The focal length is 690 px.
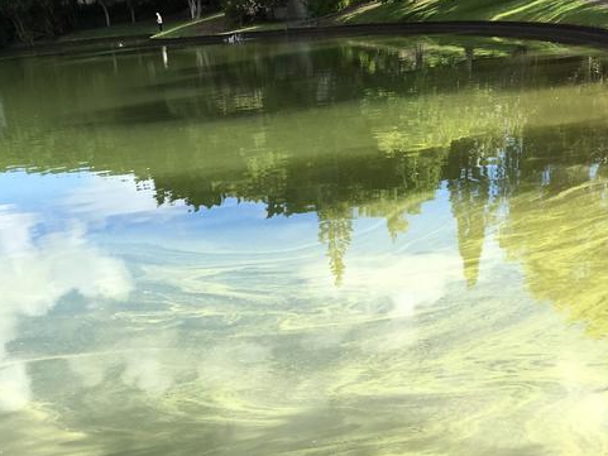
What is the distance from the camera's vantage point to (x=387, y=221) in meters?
8.11

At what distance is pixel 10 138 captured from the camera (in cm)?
1547

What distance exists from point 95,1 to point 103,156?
5223 centimetres

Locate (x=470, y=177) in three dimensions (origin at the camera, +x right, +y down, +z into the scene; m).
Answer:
(2.27, -0.69, 9.42)

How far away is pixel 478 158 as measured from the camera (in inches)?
403

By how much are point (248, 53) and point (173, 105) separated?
591 inches

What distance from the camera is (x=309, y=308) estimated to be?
6.11 m

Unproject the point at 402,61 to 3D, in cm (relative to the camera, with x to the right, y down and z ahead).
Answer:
(323, -548, 2275)

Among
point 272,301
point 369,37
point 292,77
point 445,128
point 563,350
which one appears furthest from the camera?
point 369,37

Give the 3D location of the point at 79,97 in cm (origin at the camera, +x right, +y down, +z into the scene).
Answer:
(-690, -399, 2125)

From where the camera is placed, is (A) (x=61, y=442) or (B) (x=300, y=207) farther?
(B) (x=300, y=207)

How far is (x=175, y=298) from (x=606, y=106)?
9648mm

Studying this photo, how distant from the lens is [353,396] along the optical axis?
15.7 feet

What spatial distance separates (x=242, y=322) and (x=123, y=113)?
41.6ft

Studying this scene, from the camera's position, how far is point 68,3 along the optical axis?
56.6 meters

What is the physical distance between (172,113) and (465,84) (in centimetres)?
709

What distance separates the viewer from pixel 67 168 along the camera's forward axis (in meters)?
12.2

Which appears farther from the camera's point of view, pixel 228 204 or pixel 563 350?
pixel 228 204

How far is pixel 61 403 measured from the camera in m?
5.03

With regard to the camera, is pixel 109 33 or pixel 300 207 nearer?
pixel 300 207

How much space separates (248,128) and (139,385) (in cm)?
930

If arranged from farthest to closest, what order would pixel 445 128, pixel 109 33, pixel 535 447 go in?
pixel 109 33
pixel 445 128
pixel 535 447

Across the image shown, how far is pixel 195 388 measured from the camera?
16.7 feet
